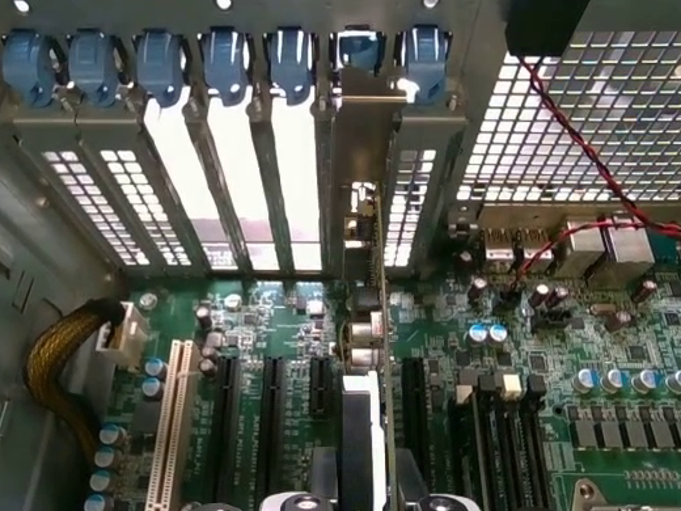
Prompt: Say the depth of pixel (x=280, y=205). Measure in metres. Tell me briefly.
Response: Measured from the camera, pixel (x=280, y=205) is 0.204 metres away.

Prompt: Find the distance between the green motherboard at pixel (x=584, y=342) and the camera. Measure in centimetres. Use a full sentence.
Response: From the lens, the green motherboard at pixel (x=584, y=342) is about 24.0 centimetres away.

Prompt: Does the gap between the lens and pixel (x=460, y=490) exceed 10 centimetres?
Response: Yes.

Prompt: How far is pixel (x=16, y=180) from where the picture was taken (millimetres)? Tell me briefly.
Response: Along the camera's viewing axis, pixel (x=16, y=180) is 174 millimetres out.

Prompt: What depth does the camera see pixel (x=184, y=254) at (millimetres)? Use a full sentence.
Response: From the viewpoint of this photo, pixel (x=184, y=254) is 236 millimetres away.

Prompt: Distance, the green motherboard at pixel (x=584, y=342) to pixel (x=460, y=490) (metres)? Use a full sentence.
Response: The direct distance between the green motherboard at pixel (x=584, y=342) and pixel (x=460, y=490) works out to 0.091 metres.

